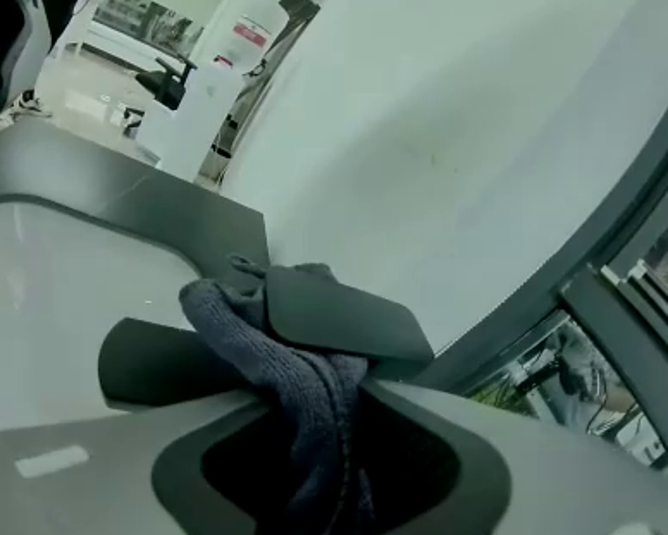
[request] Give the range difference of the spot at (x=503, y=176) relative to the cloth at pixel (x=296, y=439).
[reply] 108 millimetres
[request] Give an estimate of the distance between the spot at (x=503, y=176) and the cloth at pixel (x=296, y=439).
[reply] 237 millimetres
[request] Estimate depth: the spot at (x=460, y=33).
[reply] 271 millimetres
